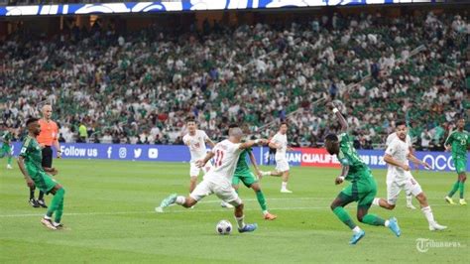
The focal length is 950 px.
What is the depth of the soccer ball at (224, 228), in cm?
1823.4
